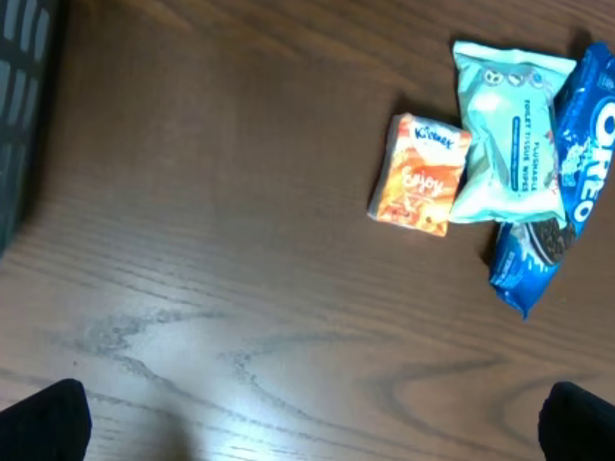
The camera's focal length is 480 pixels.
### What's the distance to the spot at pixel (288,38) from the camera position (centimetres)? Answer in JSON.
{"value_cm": 32.1}

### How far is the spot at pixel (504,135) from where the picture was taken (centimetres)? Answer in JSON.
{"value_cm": 31.2}

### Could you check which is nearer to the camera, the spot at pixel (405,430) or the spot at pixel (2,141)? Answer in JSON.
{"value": "spot at pixel (2,141)"}

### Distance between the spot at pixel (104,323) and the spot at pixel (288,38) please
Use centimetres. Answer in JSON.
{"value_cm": 22.8}

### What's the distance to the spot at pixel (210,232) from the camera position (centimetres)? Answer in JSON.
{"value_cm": 32.7}

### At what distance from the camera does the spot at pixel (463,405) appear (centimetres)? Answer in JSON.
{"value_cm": 36.9}

